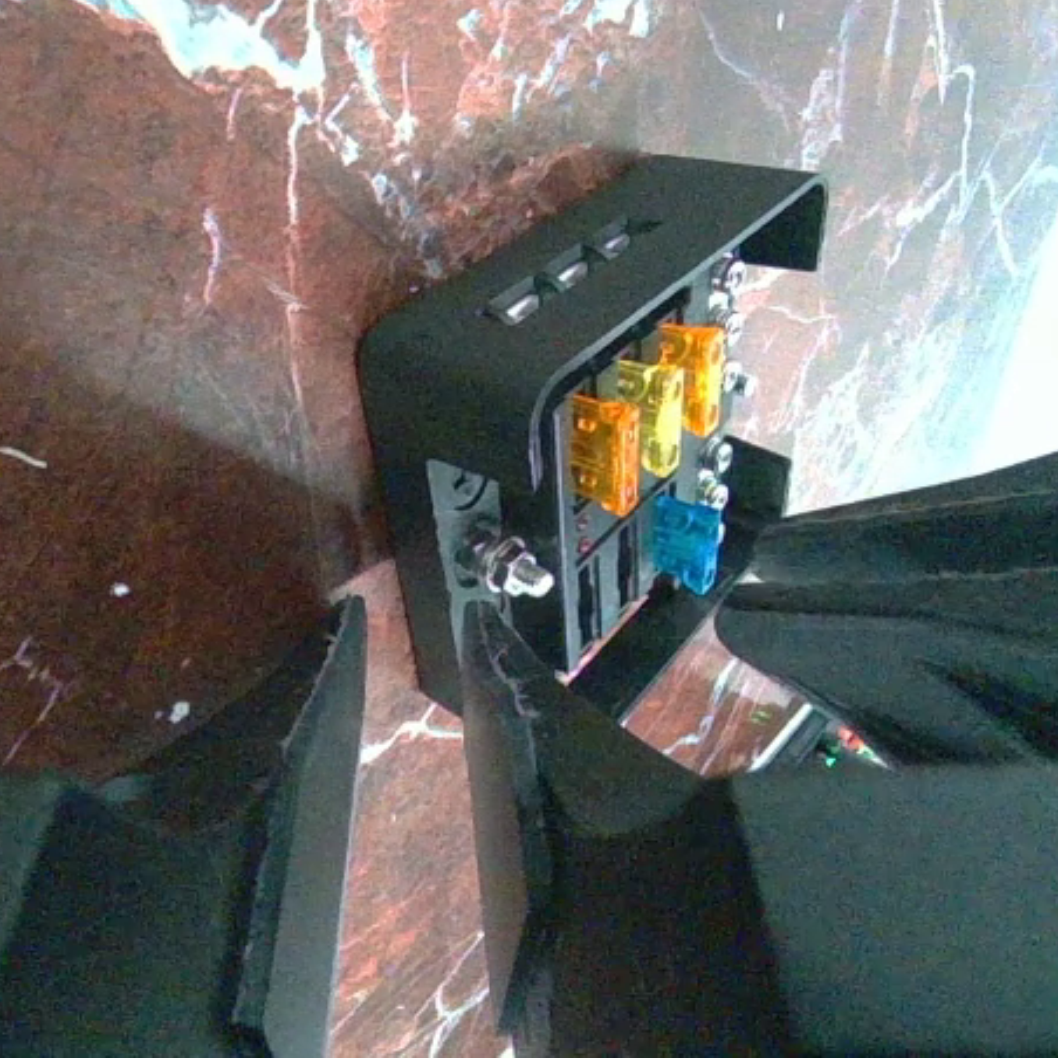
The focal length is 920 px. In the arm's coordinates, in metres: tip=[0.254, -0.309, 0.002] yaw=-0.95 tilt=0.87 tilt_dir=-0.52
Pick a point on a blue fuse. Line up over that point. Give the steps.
Blue fuse: at (686, 530)
Going straight down, the gripper lands at: (355, 594)
Error right in the picture ≈ 0.054 m
Error up in the picture ≈ 0.001 m
Picture right, in the arm's axes = (cos(yaw), sin(yaw)) = (cos(-0.95), sin(-0.95)) = (0.582, -0.813)
Picture up, in the arm's axes = (-sin(yaw), cos(yaw)) = (0.813, 0.582)
Move = error right × picture right + error up × picture up = 0.054 × (0.582, -0.813) + 0.001 × (0.813, 0.582) = (0.032, -0.043) m
New position = tip + move = (0.254, -0.309) + (0.032, -0.043) = (0.286, -0.352) m
Distance to move = √(0.032² + (-0.043)²) = 0.054 m
Lined up to begin with (within 0.02 m)? 0.054 ≥ 0.02, so no
